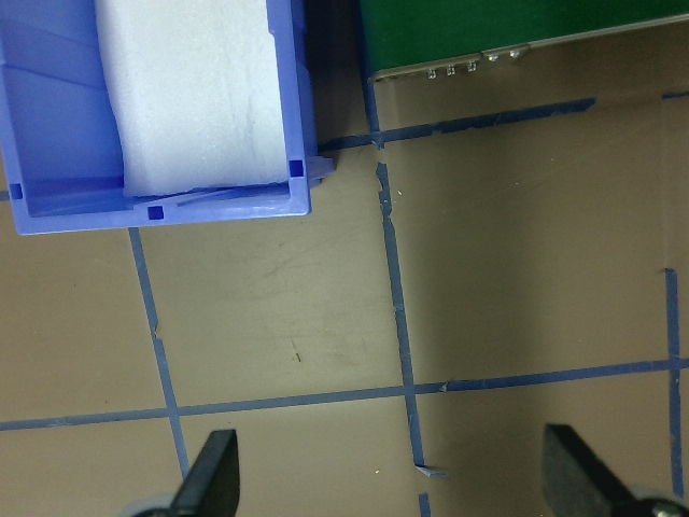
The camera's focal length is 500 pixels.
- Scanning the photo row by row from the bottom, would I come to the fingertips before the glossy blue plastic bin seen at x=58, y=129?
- Yes.
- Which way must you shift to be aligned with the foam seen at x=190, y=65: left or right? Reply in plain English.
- With the gripper as reference, the foam seen at x=190, y=65 sits to the left.
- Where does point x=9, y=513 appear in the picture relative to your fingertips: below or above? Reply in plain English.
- Point x=9, y=513 appears below the fingertips in the picture.
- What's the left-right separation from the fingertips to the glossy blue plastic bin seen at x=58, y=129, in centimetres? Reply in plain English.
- Compared with the fingertips, the glossy blue plastic bin seen at x=58, y=129 sits off to the side by 22.2 cm left.
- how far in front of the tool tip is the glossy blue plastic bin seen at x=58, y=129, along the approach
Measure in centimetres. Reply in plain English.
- In the pointing direction, the distance still to close between the jaws and the glossy blue plastic bin seen at x=58, y=129 is 21.2 cm.
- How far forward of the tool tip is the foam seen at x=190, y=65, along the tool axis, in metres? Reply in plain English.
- Depth-wise, along the approach, the foam seen at x=190, y=65 lies in front of the fingers by 0.260 m.
